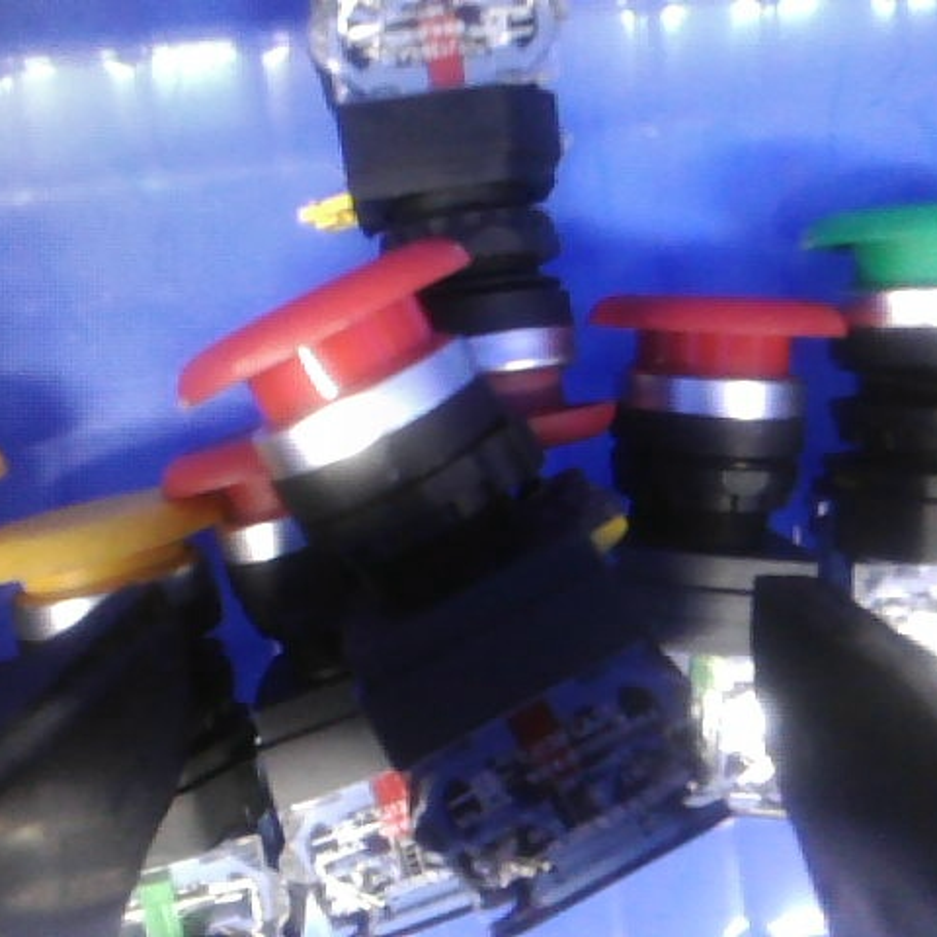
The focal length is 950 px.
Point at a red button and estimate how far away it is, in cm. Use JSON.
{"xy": [358, 330], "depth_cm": 10.6}
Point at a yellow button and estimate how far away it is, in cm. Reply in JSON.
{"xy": [88, 547], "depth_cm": 13.2}
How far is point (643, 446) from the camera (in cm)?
14.5
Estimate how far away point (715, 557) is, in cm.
14.2
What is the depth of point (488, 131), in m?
0.138
